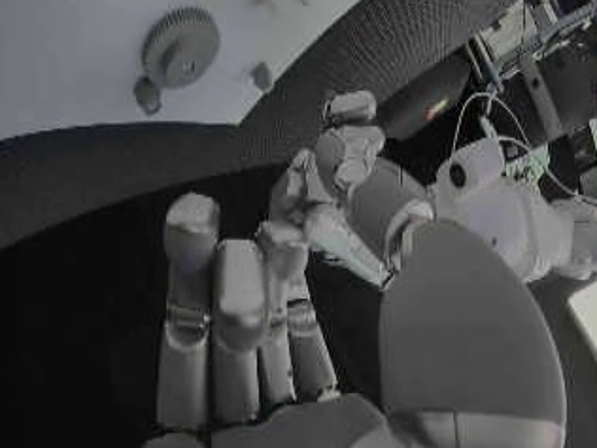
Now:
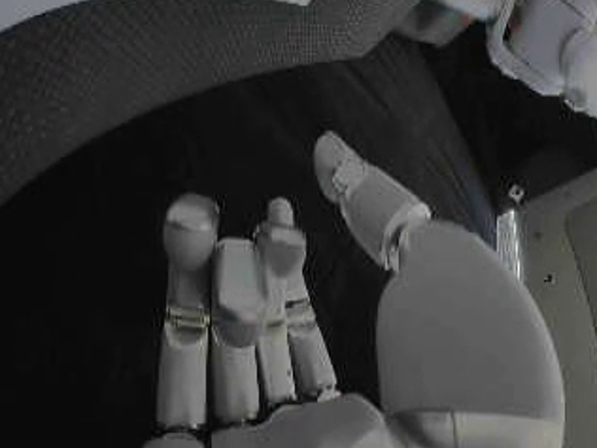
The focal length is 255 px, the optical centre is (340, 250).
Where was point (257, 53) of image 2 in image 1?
[188, 166]
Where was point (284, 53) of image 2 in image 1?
[220, 163]
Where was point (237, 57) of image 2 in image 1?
[164, 171]
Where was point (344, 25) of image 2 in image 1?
[288, 135]
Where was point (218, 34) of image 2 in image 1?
[138, 155]
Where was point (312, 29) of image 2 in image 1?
[250, 141]
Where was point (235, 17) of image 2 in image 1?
[156, 140]
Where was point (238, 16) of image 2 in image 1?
[160, 138]
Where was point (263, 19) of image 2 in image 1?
[190, 139]
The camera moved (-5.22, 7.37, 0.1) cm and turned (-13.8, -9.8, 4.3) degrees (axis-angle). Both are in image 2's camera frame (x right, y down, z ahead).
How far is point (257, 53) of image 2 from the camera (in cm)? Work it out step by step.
Same point in image 1: (188, 166)
Lens distortion: too large to triangulate
Depth by eye ≈ 33.1 cm
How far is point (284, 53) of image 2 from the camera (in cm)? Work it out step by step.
Same point in image 1: (220, 163)
Lens distortion: too large to triangulate
Depth by eye ≈ 39.1 cm
